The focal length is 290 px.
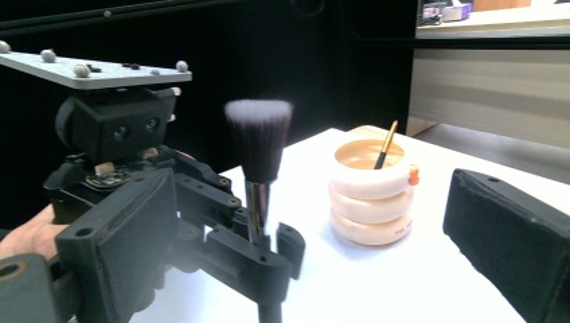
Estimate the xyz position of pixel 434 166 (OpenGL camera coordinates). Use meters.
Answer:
(0.240, -0.008, -0.464)

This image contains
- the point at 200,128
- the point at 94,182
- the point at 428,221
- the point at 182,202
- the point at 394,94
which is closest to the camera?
the point at 94,182

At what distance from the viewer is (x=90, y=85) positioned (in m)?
0.13

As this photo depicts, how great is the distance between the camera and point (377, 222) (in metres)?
0.32

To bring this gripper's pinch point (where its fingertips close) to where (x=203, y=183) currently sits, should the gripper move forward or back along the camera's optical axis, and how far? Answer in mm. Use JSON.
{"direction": "forward", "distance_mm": 60}

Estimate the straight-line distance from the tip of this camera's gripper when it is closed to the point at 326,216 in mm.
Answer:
298

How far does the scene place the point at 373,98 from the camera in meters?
1.32

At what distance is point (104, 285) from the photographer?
5.9cm

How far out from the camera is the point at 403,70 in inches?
52.85

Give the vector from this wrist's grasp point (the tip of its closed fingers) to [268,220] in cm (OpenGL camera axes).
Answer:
(-1.6, -1.9, -1.3)

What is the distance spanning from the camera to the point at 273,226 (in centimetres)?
13.2

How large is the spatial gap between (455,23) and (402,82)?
0.47 metres

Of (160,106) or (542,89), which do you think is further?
(542,89)

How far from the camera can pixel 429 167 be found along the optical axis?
0.46m

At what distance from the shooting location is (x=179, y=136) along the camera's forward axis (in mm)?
930

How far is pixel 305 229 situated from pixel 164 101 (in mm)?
267

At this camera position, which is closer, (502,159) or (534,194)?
(534,194)

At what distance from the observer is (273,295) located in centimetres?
12.2

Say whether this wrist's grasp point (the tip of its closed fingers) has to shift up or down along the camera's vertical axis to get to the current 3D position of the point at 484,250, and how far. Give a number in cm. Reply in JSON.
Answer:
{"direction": "down", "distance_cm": 1.8}

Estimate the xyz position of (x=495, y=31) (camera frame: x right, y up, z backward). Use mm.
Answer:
(744, 457, -1022)

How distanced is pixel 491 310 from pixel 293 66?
3.231 ft

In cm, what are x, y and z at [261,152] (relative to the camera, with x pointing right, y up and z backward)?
(-0.8, 0.3, -10.6)

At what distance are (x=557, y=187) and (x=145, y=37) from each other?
96.7cm

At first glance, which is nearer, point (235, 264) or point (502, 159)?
point (235, 264)

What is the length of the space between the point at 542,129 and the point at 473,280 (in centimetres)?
131.9

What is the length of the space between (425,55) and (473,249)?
1701mm

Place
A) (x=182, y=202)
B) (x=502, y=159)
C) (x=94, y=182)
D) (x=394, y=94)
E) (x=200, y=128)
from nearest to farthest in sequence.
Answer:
(x=94, y=182)
(x=182, y=202)
(x=200, y=128)
(x=394, y=94)
(x=502, y=159)
